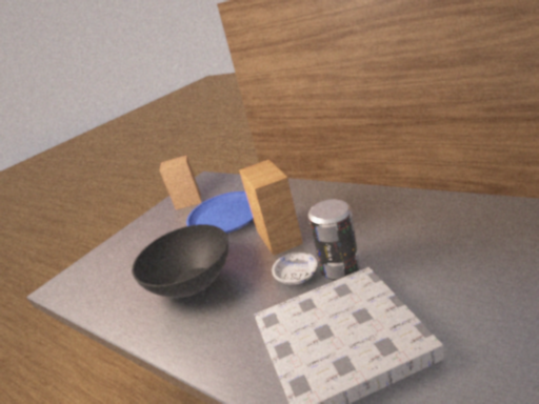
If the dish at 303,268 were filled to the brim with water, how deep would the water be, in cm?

1.4cm

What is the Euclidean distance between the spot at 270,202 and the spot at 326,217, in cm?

13.6cm

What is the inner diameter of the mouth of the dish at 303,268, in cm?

7.2cm

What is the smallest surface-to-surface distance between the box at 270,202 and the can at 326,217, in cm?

7.6cm

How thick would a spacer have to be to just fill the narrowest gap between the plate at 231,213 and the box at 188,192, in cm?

3.8cm

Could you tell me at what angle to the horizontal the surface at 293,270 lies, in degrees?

0 deg

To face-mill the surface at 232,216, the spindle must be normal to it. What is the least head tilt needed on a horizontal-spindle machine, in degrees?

90 deg

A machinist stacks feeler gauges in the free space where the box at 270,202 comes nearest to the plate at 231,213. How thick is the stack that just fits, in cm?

2.6cm

